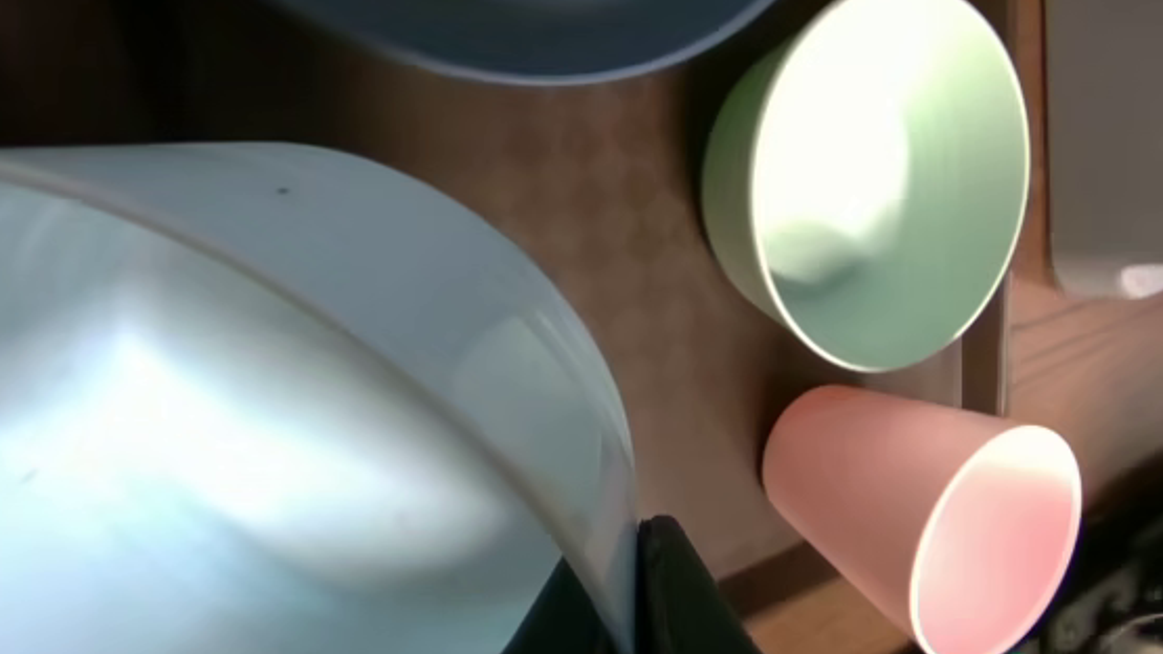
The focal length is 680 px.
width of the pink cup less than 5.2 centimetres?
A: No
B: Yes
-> A
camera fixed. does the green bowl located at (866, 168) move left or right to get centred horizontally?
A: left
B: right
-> A
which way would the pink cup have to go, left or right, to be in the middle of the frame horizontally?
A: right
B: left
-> B
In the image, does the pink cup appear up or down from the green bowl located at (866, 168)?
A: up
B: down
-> B
